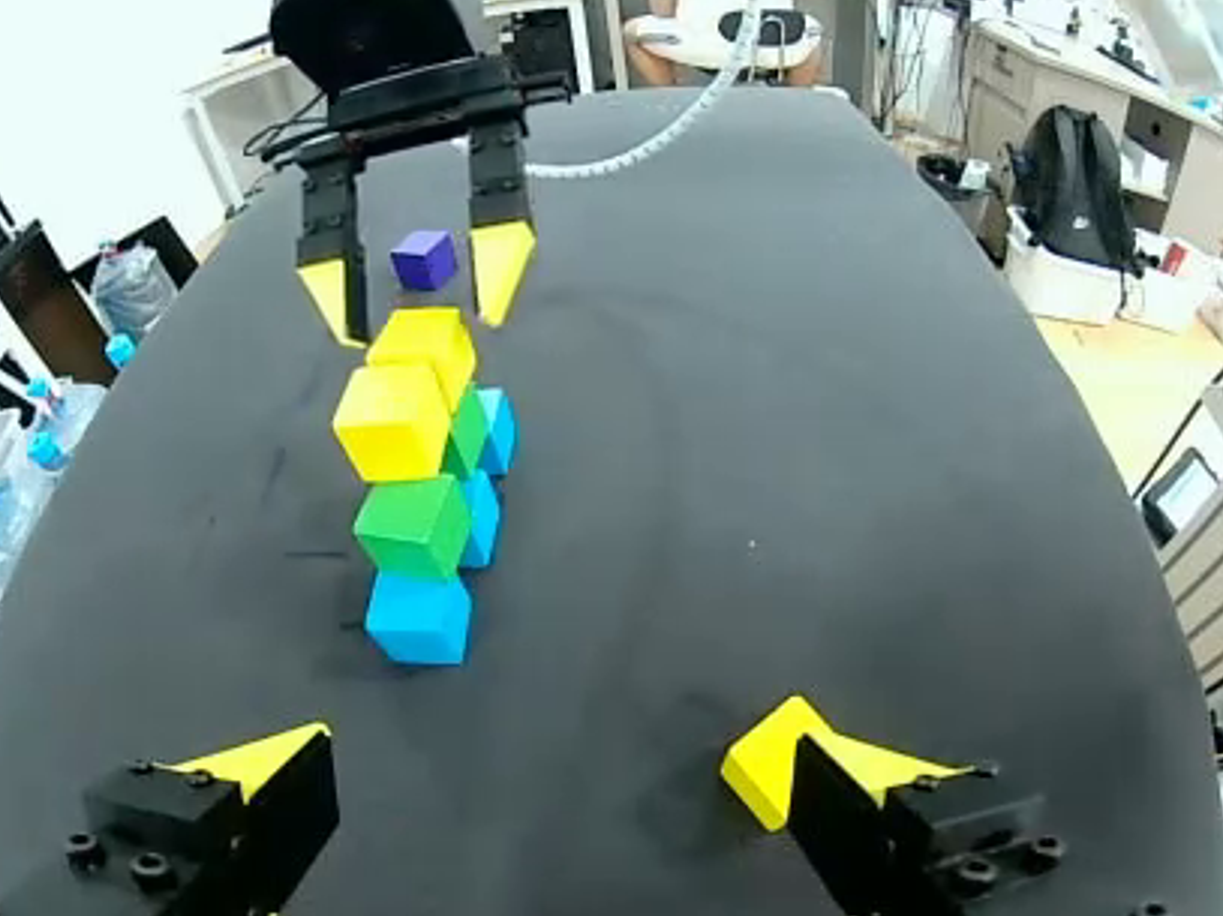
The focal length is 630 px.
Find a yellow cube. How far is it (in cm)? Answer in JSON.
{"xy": [395, 418], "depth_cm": 20.3}
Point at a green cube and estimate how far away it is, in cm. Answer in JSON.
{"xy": [416, 524], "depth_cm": 21.3}
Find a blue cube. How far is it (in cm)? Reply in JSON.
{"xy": [422, 614], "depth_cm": 22.4}
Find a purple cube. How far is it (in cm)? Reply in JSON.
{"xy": [422, 259], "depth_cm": 38.7}
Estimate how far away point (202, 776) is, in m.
0.07
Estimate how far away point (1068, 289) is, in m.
1.29
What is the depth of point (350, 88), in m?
0.21
